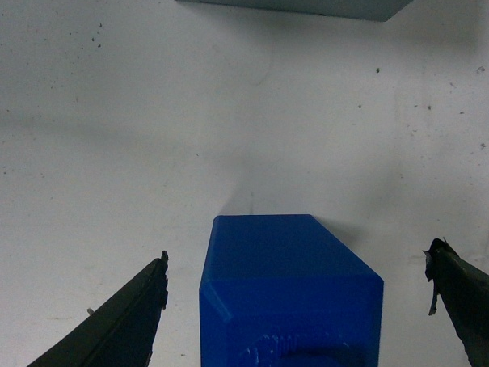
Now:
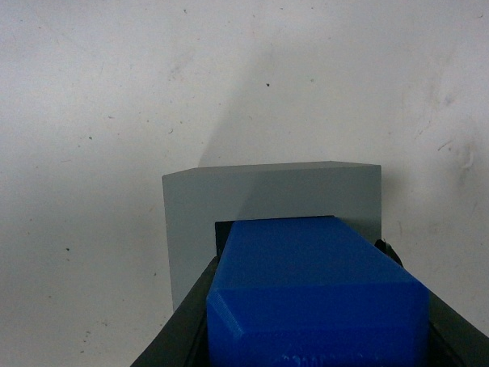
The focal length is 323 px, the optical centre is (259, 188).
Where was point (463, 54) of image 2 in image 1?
out of view
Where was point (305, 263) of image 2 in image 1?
on the gripper
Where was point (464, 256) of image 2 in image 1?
out of view
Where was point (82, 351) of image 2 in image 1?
out of view
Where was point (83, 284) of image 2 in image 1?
out of view
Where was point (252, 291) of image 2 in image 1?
on the gripper
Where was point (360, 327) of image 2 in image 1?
on the gripper
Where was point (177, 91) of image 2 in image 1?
out of view
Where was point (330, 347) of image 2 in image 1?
on the gripper
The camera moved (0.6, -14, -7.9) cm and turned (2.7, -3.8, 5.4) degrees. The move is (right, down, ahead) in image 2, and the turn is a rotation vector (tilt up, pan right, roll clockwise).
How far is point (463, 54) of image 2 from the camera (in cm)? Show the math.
In image 1: out of view, so can't triangulate
Depth by eye: about 20.8 cm
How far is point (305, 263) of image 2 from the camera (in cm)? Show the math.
In image 1: it moves with the camera, so can't triangulate
Depth by eye: about 7.8 cm
